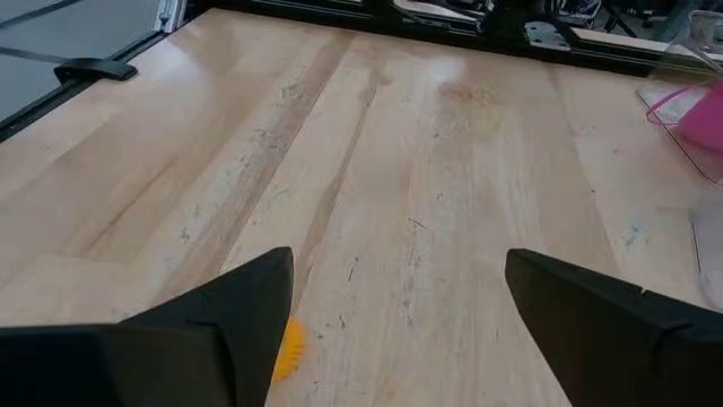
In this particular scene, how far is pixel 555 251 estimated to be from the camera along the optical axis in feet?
0.973

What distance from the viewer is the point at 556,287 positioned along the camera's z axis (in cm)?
8.2

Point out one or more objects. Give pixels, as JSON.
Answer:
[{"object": "ring", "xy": [292, 346]}]

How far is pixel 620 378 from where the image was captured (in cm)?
6.6

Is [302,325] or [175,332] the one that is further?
[302,325]

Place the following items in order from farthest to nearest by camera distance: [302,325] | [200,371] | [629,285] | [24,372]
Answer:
1. [302,325]
2. [629,285]
3. [200,371]
4. [24,372]

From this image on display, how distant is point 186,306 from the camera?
0.063 meters

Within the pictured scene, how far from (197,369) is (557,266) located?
7.9 centimetres

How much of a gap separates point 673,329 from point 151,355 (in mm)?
75

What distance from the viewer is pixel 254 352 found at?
74 mm

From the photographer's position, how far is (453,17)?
0.591 metres

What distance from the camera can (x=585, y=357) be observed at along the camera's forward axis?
7.4 cm

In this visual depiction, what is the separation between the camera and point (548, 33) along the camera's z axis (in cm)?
60.5

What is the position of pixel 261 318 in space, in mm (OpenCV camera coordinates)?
(-22, 25, 77)

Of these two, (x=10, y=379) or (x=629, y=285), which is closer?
(x=10, y=379)

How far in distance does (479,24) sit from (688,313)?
0.598m

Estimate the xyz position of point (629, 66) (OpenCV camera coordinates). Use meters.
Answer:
(0.427, -0.221, 0.577)

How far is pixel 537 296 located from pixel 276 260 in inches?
2.58
